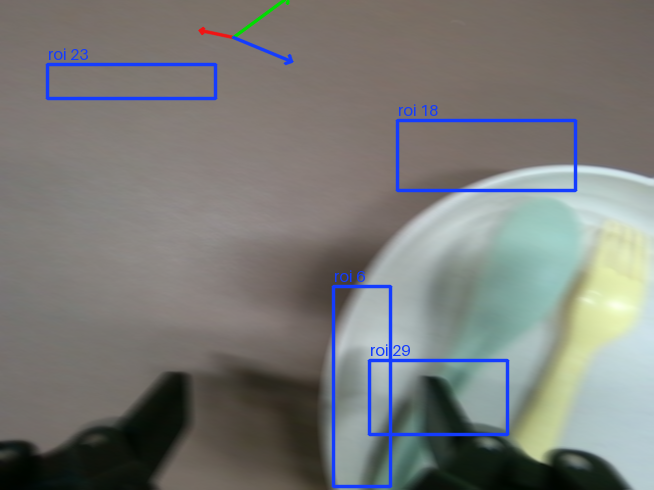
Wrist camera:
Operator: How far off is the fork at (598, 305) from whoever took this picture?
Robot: ~17cm
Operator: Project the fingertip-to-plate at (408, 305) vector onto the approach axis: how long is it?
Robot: ~2cm
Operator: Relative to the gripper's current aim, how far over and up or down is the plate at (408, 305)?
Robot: right: 5cm / up: 4cm
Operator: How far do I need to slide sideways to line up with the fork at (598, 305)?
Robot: right: 12cm
